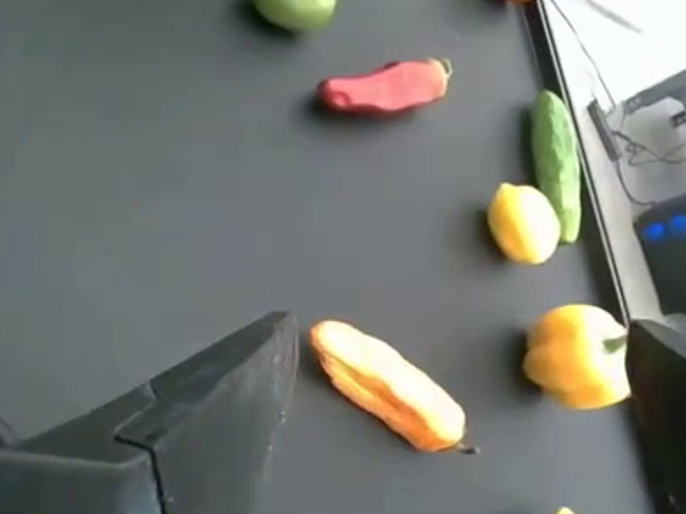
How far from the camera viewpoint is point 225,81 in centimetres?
37.0

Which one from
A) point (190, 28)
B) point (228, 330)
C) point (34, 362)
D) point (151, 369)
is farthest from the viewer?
point (190, 28)

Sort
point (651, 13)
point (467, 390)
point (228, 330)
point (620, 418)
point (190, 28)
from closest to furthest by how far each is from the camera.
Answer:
point (228, 330), point (190, 28), point (467, 390), point (620, 418), point (651, 13)

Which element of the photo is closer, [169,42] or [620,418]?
[169,42]

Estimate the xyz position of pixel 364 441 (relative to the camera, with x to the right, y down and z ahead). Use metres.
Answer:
(0.014, 0.115, 0.359)

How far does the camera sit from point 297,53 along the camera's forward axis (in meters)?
0.410

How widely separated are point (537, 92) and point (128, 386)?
49.9 cm

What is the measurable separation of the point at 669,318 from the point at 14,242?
2664mm

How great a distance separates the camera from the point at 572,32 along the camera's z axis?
2.566m

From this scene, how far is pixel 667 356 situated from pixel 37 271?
27.8 cm

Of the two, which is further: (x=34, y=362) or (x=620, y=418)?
(x=620, y=418)

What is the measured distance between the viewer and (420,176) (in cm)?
45.0

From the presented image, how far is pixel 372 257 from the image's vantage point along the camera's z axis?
0.401m

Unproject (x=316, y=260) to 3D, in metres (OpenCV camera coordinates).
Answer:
(-0.016, 0.002, 0.374)

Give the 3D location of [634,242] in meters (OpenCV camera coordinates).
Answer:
(1.298, -0.061, 2.380)

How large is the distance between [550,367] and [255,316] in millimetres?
227

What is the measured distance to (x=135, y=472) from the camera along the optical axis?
58 millimetres

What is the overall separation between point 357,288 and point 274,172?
94 mm

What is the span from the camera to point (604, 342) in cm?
41.0

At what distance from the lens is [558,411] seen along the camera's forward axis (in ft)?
1.551

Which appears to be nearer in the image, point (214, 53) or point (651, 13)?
point (214, 53)

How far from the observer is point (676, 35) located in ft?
11.318

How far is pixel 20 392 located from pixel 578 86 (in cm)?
263.8
